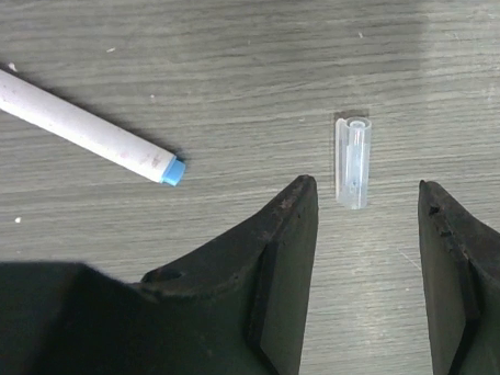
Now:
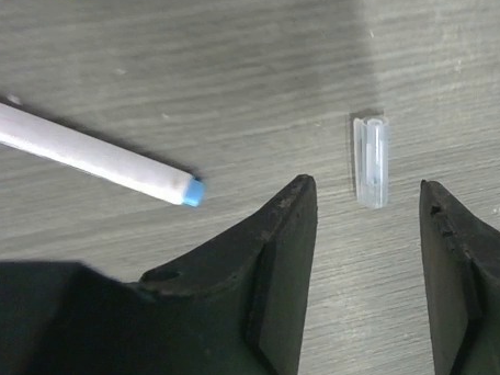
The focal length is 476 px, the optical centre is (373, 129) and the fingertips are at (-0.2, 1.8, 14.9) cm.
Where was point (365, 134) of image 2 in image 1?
[347, 136]
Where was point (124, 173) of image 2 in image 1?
[108, 147]
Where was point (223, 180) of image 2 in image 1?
[204, 163]
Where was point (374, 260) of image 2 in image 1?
[352, 258]
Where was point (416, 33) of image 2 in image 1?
[407, 38]
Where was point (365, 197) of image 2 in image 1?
[344, 197]
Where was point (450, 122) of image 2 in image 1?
[438, 131]
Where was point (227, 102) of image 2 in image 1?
[212, 89]
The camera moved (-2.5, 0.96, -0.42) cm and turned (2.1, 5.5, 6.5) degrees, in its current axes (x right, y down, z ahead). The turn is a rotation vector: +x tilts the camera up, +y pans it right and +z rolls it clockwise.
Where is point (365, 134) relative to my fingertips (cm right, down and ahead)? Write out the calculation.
Same point in image 1: (347, 136)
Lens distortion: small
Corrected for the turn = (347, 136) rotated by (-2.1, -5.5, -6.5) degrees = (303, 159)
Disparity in x = 303 - 365 = -62 px
Pixels from centre = 303 - 373 = -70 px
Depth = (focal length * move right - pixels from centre * move ahead) / disparity = (476 * (-2.5) - (-70) * (-0.42)) / (-62) = (-1190 - 29.4) / (-62) = -1219.4 / (-62) = 19.7 cm
Right of the camera = (x - centre x) * depth / focal length = (365 - 373) * 19.7 / 476 = -0.3 cm
Down from the camera = (y - centre y) * depth / focal length = (134 - 129) * 19.7 / 476 = 0.2 cm
From the fingertips = (right, down, depth) - fingertips = (-0.3, 0.2, 19.7) - (-0.2, 1.8, 14.9) = (-0.1, -1.6, 4.8) cm
Between the fingers? no
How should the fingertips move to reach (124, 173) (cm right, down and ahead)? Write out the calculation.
Same point in image 1: (108, 147)
Lens distortion: small
Corrected for the turn = (108, 147) rotated by (-2.1, -5.5, -6.5) degrees = (49, 201)
Disparity in x = 49 - 124 = -75 px
Pixels from centre = 49 - 373 = -324 px
Depth = (focal length * move right - pixels from centre * move ahead) / disparity = (476 * (-2.5) - (-324) * (-0.42)) / (-75) = (-1190 - 136.08) / (-75) = -1326.08 / (-75) = 17.7 cm
Right of the camera: about -9.4 cm
Down from the camera: about 1.7 cm
From the fingertips = (right, down, depth) - fingertips = (-9.4, 1.7, 17.7) - (-0.2, 1.8, 14.9) = (-9.2, -0.1, 2.8) cm
Between the fingers? no
